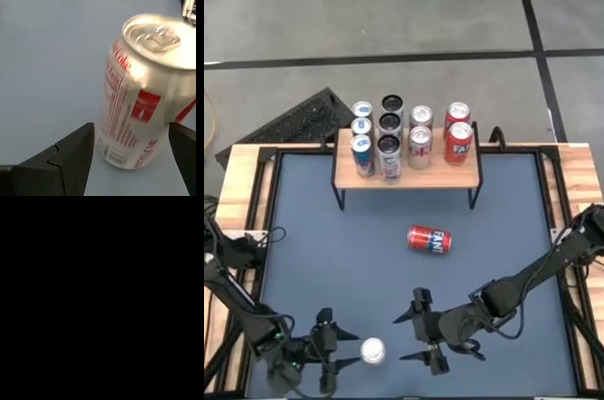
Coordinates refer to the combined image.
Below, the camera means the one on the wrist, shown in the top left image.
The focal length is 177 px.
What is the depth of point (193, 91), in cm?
10.2
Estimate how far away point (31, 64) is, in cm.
25.4
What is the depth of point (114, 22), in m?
0.381
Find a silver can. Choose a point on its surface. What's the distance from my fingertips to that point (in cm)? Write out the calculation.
Where the fingertips would meet: pixel (131, 131), depth ≈ 11.0 cm
Silver can: pixel (154, 89), depth ≈ 10.1 cm
Forward = object depth - fingertip depth = 10.1 - 11.0 = -0.9 cm
Right of the fingertips ≈ 1.3 cm
Down from the fingertips ≈ -2.5 cm
Total distance = √(forward² + right² + down²) = √((-0.9)² + 1.3² + (-2.5)²) = 3.0 cm
